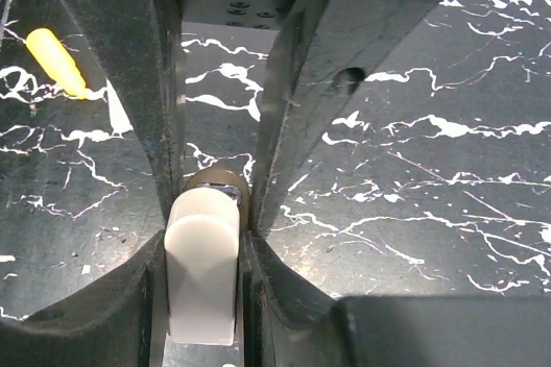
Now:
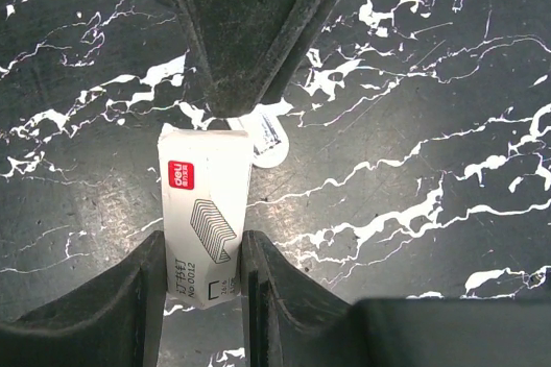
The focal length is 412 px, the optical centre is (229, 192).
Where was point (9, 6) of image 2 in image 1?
[87, 266]
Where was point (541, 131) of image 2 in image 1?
out of view
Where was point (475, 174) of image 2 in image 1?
out of view
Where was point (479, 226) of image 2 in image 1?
out of view
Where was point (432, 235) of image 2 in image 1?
out of view
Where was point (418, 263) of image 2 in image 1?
out of view
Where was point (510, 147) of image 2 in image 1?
out of view
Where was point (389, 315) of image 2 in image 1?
on the gripper
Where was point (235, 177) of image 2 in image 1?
out of view
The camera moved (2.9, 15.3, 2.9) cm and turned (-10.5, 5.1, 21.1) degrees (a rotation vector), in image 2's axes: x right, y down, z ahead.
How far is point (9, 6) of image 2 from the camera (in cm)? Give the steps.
In image 1: (87, 266)
Lens distortion: small
With the camera's turn undone = (87, 266) rotated by (10.5, -5.1, -21.1) degrees = (73, 245)
Disparity in y = 245 - 6 = 239 px
Pixels from centre = 245 - 192 = 53 px
Depth = (focal length * move down - pixels from centre * move ahead) / disparity = (412 * 15.3 - 53 * 2.9) / 239 = (6303.6 - 153.7) / 239 = 6149.9 / 239 = 25.7 cm
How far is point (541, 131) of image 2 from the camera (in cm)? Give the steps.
In image 1: out of view, so can't triangulate
Depth ≈ 26.2 cm
